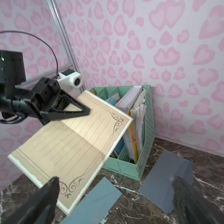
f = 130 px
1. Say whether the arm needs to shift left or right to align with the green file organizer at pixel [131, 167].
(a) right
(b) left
a
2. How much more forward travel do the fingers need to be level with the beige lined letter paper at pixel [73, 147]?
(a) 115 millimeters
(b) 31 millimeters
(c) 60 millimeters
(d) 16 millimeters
a
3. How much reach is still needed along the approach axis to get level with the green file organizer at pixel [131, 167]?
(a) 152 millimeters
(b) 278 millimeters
b
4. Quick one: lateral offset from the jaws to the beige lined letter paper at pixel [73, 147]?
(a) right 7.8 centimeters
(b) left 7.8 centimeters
b
